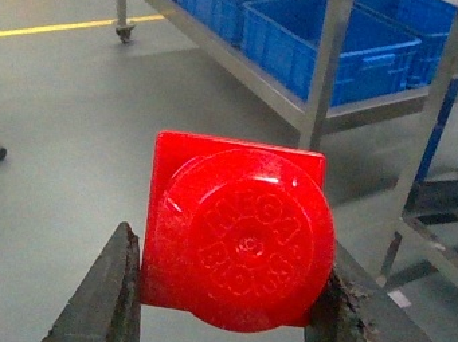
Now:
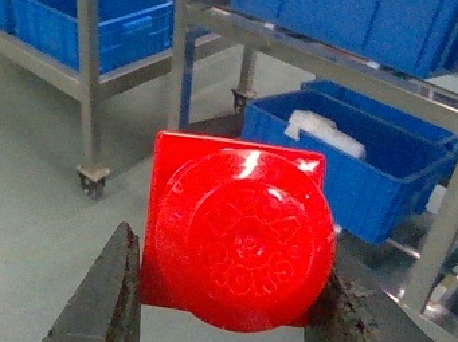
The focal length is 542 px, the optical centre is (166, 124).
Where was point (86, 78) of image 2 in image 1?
[313, 109]
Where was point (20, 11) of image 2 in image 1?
[251, 27]
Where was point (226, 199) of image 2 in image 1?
moved
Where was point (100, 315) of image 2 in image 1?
on the gripper
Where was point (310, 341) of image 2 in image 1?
on the gripper
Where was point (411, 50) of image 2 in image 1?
out of view
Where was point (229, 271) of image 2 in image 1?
moved
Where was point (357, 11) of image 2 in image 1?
out of view
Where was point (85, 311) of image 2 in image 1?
on the gripper
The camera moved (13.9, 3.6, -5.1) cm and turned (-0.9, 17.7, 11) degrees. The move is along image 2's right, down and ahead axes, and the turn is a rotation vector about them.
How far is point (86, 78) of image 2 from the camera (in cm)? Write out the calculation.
Same point in image 1: (313, 109)
Lens distortion: small
Corrected for the turn = (313, 109) rotated by (0.9, -17.7, -11) degrees = (137, 90)
Parallax in x = 137 - 86 = 51 px
Pixels from centre = 137 - 166 = -29 px
Depth = (focal length · move right - pixels from centre · move ahead) / parallax = (542 · 13.9 - (-29) · (-5.1)) / 51 = (7533.8 - 147.9) / 51 = 7385.9 / 51 = 144.8 cm
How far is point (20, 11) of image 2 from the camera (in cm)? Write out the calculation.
Same point in image 1: (251, 27)
Lens distortion: small
Corrected for the turn = (251, 27) rotated by (0.9, -17.7, -11) degrees = (62, 19)
Parallax in x = 62 - 20 = 42 px
Pixels from centre = 62 - 166 = -104 px
Depth = (focal length · move right - pixels from centre · move ahead) / parallax = (542 · 13.9 - (-104) · (-5.1)) / 42 = (7533.8 - 530.4) / 42 = 7003.4 / 42 = 166.7 cm
